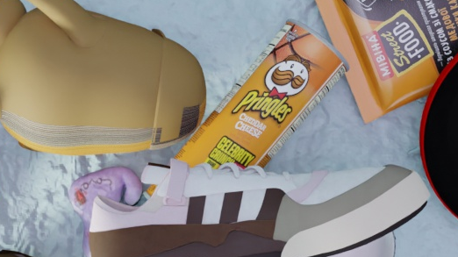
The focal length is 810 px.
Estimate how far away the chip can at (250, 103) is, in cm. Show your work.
Opposite edges: (307, 27), (190, 166)
True size parallel to the image plane ≈ 17.4 cm
Size in pixels = √((307 − 190)² + (166 − 27)²) = 182 px
Depth = focal length × true size / size in pixels = 810 × 17.4 / 182 = 77.4 cm
